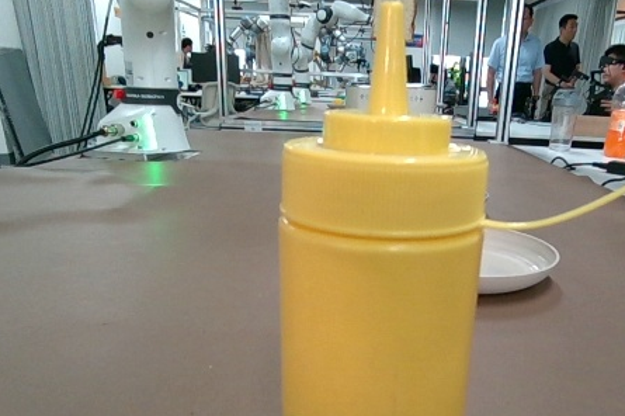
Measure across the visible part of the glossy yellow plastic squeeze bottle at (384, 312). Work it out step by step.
Physical size ≈ 5.8 cm
Endpoints: (281, 307), (473, 317)
Apparent size = √((473 - 281)² + (317 - 307)²) = 192 px
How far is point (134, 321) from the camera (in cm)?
42.3
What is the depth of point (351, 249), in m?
0.142
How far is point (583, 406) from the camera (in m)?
0.332
